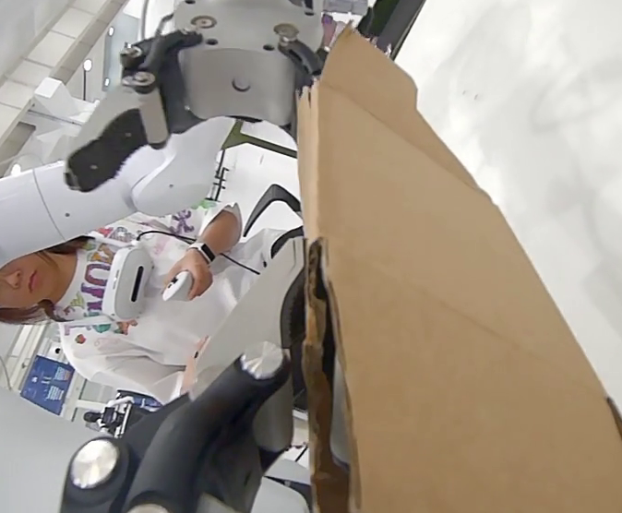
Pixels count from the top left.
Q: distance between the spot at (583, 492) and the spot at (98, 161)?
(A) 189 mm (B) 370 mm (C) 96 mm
A
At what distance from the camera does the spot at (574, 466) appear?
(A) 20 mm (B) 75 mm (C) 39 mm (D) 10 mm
B
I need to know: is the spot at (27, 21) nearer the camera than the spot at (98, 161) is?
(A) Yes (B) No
B
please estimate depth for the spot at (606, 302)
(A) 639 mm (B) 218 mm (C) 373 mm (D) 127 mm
B
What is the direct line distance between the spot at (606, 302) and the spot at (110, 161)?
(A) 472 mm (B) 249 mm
B
